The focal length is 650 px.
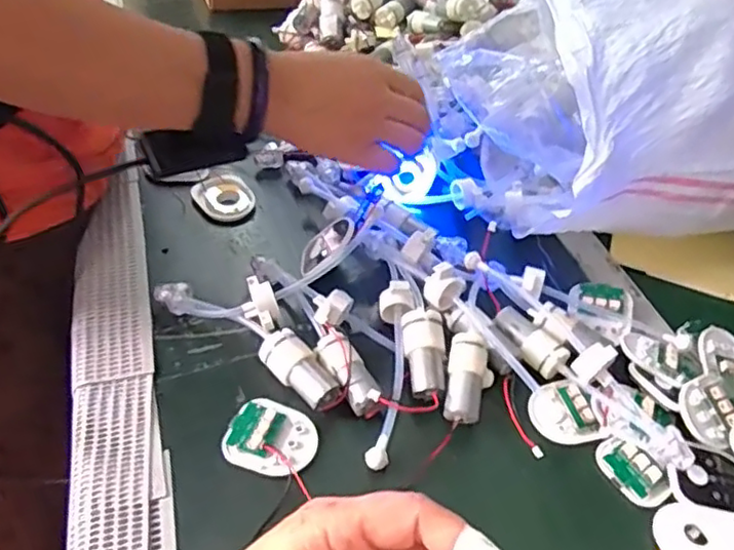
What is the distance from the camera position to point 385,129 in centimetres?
46.5

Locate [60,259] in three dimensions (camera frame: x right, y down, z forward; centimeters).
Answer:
(-23.3, -1.2, 50.6)

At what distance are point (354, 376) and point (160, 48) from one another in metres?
0.241

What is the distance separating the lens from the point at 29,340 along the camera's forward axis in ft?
1.693

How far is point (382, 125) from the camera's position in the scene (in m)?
0.462

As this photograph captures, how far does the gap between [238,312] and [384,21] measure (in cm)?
42.8

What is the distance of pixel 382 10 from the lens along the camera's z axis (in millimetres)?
746

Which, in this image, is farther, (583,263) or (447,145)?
(447,145)

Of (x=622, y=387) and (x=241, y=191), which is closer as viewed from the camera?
(x=622, y=387)

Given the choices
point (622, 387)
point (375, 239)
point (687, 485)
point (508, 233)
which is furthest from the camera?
point (508, 233)

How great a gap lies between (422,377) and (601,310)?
0.164m

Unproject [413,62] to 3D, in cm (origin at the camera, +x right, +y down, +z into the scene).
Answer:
(4.5, -20.7, 62.9)

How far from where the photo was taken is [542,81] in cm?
62.5

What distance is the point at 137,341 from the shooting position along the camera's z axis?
48.5 centimetres

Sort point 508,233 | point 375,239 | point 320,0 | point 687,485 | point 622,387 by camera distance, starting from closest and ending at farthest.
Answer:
point 687,485
point 622,387
point 375,239
point 508,233
point 320,0

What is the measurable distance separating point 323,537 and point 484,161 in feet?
1.529

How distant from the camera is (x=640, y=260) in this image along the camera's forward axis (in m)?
0.626

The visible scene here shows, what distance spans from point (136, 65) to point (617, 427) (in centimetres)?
38.7

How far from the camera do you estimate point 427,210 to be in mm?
611

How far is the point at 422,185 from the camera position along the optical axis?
61.4 centimetres

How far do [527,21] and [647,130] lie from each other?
295mm

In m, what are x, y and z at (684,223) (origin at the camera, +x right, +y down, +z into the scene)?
(0.275, -0.045, 0.557)

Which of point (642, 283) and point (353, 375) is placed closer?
point (353, 375)
